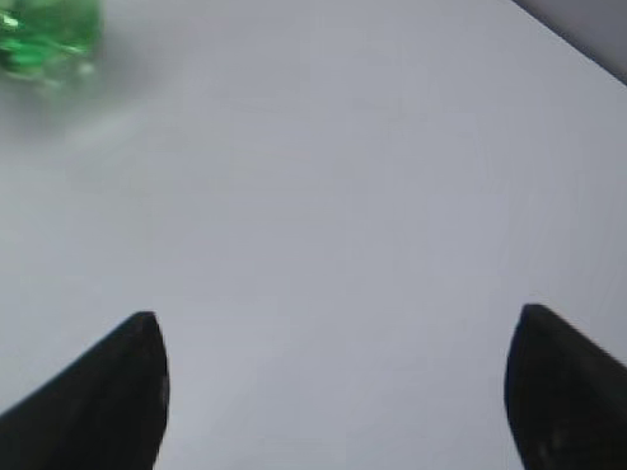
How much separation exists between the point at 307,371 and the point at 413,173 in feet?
0.32

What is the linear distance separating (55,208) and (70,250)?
18 mm

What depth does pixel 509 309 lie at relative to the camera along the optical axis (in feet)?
0.78

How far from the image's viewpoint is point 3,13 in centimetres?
25.6

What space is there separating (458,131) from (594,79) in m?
0.09

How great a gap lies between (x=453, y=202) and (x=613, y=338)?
8.2 centimetres

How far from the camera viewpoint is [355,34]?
0.30 metres

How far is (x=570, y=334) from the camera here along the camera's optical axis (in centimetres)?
10.7

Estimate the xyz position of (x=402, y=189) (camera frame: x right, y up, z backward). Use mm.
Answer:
(37, 19, -257)

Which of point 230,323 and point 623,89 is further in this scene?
point 623,89

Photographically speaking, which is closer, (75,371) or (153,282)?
(75,371)

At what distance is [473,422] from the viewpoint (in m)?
0.21

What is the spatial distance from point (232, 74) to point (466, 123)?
0.11m

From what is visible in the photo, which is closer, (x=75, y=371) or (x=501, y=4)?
(x=75, y=371)

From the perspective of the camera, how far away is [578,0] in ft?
1.04

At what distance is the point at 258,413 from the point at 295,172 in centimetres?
9.7

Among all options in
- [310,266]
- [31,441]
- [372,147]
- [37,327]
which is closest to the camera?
[31,441]

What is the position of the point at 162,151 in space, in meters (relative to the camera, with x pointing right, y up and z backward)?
(-0.058, 0.032, -0.246)

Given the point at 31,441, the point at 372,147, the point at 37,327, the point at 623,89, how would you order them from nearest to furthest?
the point at 31,441 → the point at 37,327 → the point at 372,147 → the point at 623,89

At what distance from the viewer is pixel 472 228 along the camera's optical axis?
0.25 m

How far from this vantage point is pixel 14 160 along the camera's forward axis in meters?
0.23

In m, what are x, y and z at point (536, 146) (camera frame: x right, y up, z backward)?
(0.102, 0.041, -0.282)

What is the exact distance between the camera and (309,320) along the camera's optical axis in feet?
0.73
